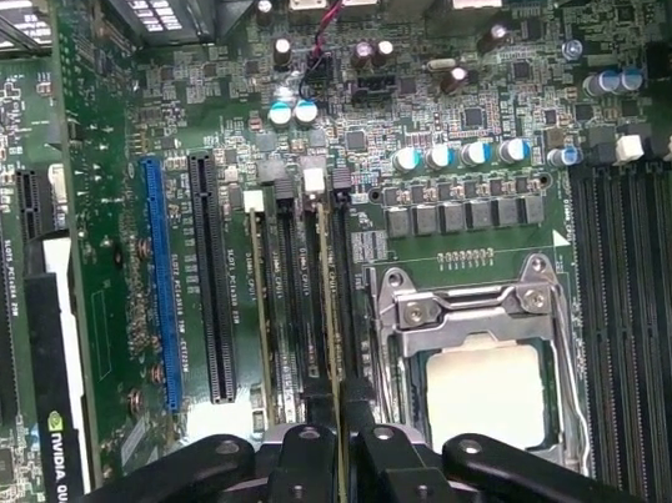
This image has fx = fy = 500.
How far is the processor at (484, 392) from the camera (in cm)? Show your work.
Physical span ≈ 4.4 cm
Edges: (427, 395), (542, 390)
Apparent span = √((542 - 427)² + (395 - 390)²) = 115 px
Distance from the camera = focal length · physical span / apparent span = 500 · 4.4 / 115 = 19.1 cm
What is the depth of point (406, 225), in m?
0.185
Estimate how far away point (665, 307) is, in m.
0.191
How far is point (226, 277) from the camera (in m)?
0.185
